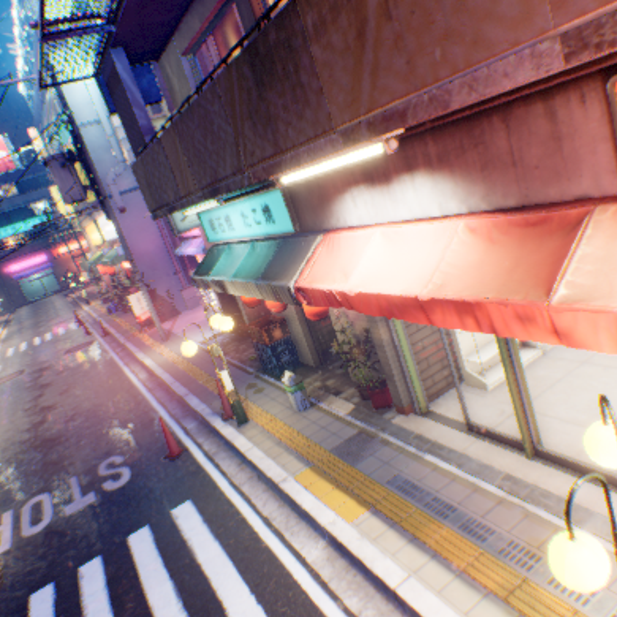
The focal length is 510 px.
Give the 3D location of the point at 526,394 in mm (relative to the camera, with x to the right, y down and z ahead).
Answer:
(2592, 1026, 6158)

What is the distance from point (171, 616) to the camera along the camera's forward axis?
6043 millimetres

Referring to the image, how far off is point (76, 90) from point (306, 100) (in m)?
19.7

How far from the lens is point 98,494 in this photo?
9.48 m

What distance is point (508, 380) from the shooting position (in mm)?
6018

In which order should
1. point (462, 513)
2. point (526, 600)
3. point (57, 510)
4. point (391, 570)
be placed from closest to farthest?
point (526, 600) < point (391, 570) < point (462, 513) < point (57, 510)

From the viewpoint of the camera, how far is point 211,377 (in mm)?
12995

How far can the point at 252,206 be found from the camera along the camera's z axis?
344 inches

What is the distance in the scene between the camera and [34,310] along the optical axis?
51.7 m

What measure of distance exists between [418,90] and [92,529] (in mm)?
8409

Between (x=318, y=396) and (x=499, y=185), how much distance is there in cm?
627

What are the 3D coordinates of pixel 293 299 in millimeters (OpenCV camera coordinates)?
(-225, -129, 7175)

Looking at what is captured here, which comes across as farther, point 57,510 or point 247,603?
point 57,510

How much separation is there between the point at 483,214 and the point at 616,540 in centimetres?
283

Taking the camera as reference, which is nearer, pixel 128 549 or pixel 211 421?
pixel 128 549

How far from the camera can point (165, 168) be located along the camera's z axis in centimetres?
863

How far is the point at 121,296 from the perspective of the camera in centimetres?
2837

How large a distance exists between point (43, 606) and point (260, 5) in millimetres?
8806

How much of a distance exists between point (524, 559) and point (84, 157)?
666 inches

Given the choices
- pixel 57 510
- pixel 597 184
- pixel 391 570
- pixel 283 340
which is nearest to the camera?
pixel 597 184

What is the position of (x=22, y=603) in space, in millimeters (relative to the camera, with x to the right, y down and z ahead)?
(-4046, 4163, 7157)

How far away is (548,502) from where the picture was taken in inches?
218

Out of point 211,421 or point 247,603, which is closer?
point 247,603
